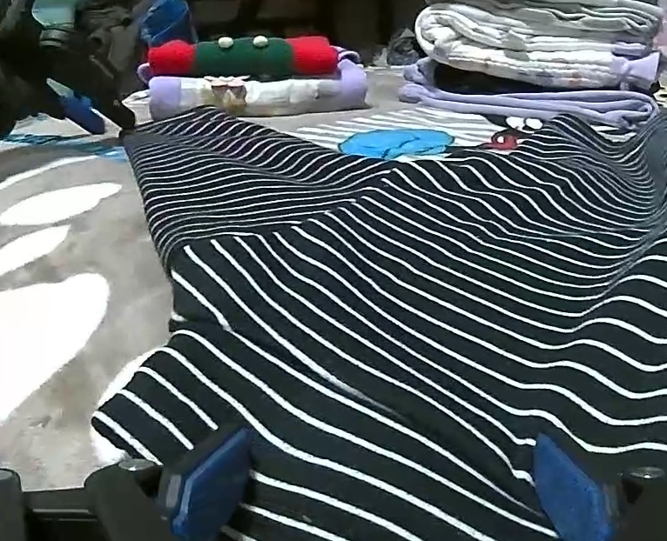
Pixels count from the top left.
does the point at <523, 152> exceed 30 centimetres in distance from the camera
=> yes
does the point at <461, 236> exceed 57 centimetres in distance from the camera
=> no
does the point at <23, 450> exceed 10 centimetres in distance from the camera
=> yes
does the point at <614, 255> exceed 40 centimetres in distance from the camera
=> no
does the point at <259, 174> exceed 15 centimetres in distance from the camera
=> yes
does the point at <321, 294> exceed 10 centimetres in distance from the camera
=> yes
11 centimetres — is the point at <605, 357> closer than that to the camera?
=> no
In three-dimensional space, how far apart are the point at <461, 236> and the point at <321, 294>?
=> approximately 7.7 centimetres
